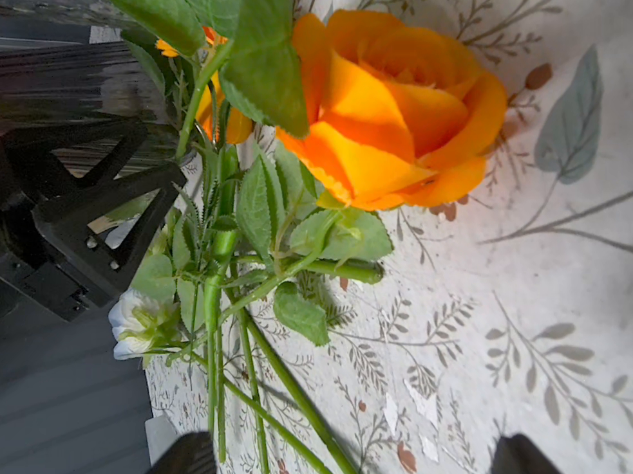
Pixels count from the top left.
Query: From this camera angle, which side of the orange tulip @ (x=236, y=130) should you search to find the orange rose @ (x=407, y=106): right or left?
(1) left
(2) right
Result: (2) right
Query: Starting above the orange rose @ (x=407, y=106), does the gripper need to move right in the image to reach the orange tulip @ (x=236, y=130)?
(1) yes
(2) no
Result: (2) no
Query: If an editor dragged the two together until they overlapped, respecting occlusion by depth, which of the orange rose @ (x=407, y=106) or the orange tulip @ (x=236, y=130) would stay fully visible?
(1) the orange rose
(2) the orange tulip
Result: (1) the orange rose
